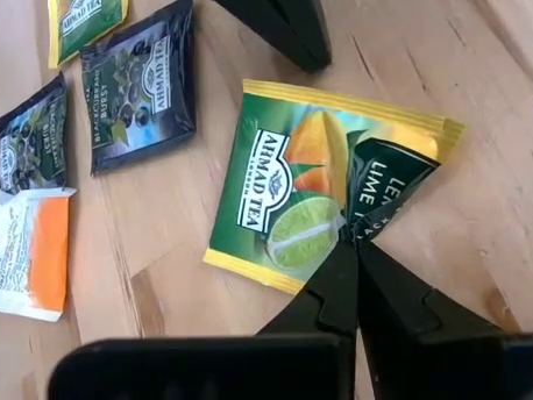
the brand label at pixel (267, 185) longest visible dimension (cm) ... 4
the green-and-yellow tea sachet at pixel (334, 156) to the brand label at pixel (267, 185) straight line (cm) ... 3
